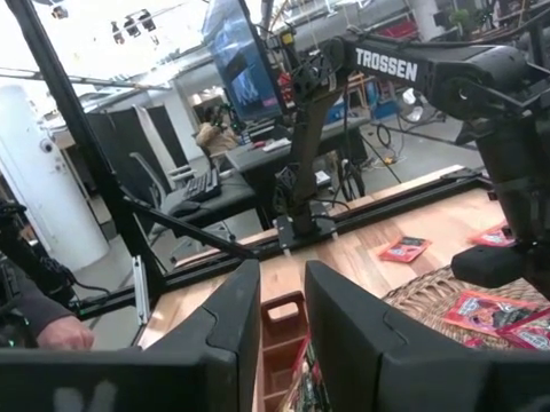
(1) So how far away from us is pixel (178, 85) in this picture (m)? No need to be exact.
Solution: 4.79 meters
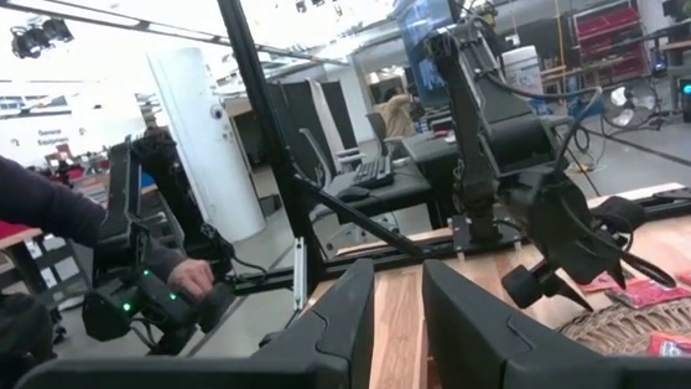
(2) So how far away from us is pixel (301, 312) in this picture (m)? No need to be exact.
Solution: 0.76 meters
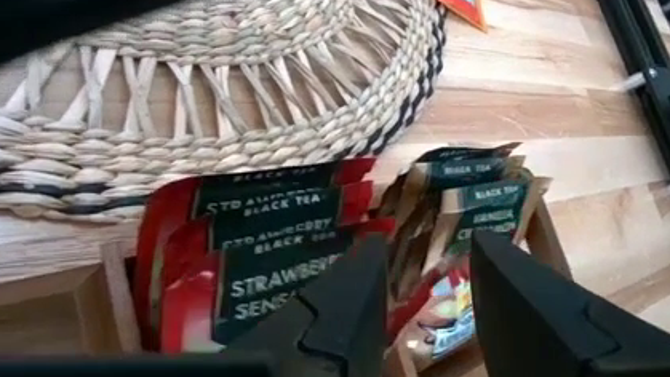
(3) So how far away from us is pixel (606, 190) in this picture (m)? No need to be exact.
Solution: 0.38 meters
